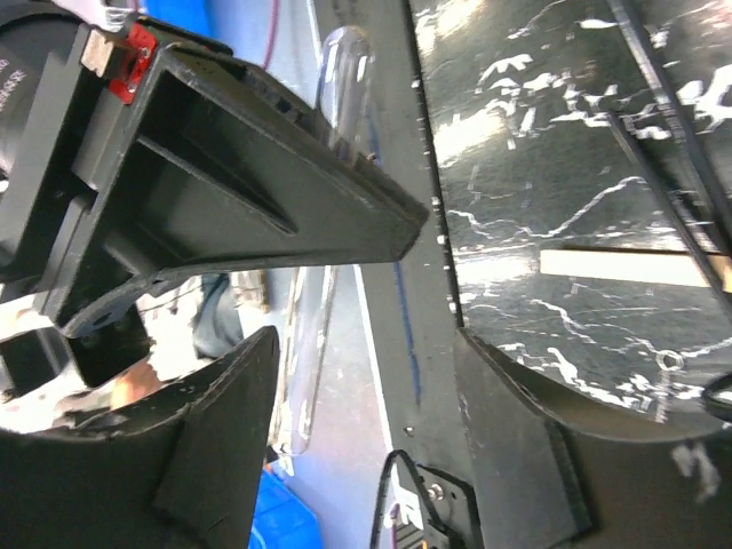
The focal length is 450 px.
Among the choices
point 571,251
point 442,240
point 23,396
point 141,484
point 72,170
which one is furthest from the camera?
point 442,240

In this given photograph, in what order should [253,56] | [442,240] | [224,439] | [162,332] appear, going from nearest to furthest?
[224,439], [442,240], [253,56], [162,332]

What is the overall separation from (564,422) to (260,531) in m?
0.680

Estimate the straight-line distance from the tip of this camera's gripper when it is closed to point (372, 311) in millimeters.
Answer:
273

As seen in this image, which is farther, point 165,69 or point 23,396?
point 23,396

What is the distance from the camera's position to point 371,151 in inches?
14.86

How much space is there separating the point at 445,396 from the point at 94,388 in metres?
0.246

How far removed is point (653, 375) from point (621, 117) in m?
0.125

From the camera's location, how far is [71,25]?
147 mm

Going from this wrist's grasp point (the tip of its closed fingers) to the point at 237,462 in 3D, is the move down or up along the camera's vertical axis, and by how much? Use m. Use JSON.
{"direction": "down", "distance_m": 0.023}

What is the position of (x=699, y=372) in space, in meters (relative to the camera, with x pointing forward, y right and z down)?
(0.199, 0.148, 0.042)

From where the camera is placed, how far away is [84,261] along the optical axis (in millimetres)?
135

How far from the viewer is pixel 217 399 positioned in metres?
0.090

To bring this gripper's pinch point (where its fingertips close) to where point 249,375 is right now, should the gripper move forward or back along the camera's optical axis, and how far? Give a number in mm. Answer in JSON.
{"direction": "back", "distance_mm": 36}

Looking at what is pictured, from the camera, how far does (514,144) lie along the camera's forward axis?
0.261 meters

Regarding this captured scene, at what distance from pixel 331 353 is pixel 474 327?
0.785 feet

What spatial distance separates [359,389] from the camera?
0.476m

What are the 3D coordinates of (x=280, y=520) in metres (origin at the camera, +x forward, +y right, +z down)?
(0.655, -0.132, 0.356)

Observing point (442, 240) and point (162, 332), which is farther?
point (162, 332)

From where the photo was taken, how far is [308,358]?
0.155 metres

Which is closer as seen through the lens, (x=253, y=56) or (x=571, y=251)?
(x=571, y=251)

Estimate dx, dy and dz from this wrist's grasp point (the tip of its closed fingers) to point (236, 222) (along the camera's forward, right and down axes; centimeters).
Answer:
(-1.5, -3.8, -3.6)

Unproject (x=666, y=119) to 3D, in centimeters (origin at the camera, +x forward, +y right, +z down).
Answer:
(19.2, 12.8, -6.9)

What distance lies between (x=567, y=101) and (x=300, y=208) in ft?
0.566

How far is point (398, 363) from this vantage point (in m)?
0.402

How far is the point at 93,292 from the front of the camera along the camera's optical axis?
0.148m

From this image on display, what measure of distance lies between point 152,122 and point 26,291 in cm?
7.2
